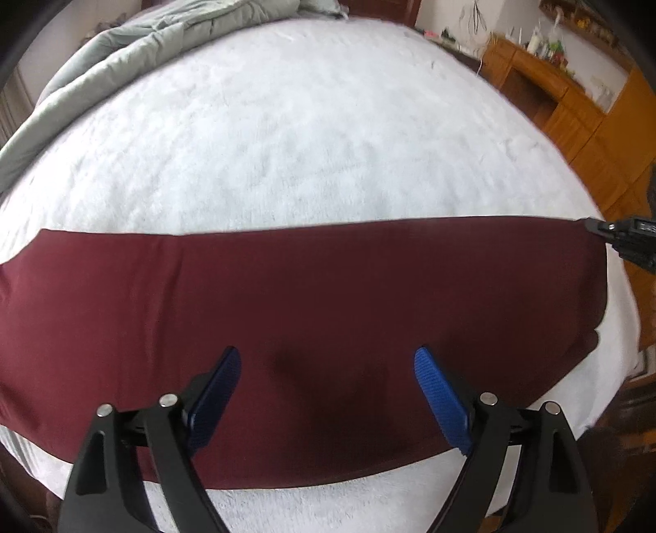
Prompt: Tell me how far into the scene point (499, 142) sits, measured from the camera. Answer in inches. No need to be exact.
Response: 11 in

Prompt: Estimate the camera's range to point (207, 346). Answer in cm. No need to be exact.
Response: 14 cm

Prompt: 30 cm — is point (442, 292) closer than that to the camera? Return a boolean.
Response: True

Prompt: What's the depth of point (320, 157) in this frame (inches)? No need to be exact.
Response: 9 in

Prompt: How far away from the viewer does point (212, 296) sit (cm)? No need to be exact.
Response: 15 cm

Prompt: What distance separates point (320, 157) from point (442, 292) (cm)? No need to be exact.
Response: 17 cm

